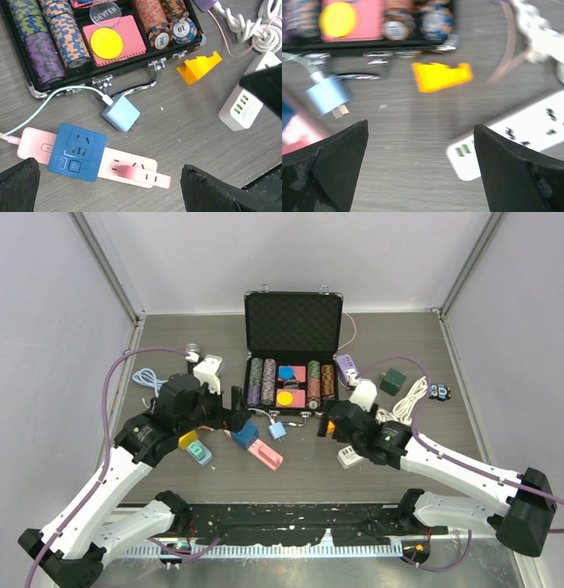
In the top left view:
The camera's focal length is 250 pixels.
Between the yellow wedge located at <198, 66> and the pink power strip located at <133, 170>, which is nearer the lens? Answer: the pink power strip
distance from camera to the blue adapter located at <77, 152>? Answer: approx. 11.4 in
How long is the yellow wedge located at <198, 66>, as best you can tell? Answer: approx. 2.8 in
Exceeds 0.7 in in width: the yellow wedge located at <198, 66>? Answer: yes
